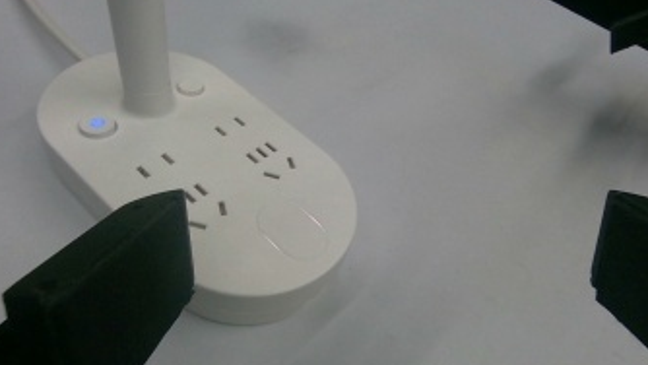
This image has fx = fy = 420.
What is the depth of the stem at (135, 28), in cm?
17.0
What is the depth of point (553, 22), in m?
0.499
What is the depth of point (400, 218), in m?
0.251
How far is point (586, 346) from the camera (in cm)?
22.3
